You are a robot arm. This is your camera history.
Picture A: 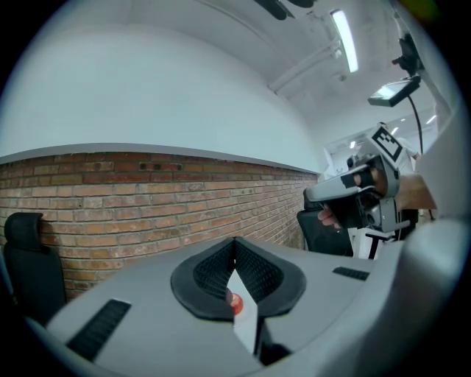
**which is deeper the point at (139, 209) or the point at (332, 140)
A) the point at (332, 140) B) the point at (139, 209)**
A

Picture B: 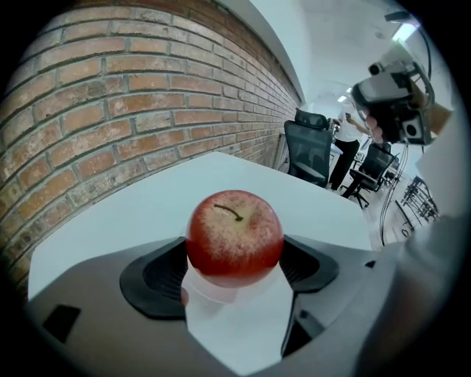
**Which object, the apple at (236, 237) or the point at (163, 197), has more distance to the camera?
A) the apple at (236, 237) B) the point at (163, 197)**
B

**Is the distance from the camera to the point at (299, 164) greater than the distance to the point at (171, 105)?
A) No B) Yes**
B

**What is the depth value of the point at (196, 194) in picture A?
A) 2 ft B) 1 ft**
A

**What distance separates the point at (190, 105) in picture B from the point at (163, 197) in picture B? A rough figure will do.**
1 ft

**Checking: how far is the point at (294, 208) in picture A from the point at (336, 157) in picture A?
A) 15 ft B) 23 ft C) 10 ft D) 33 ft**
C

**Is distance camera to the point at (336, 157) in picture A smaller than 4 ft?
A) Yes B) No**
B

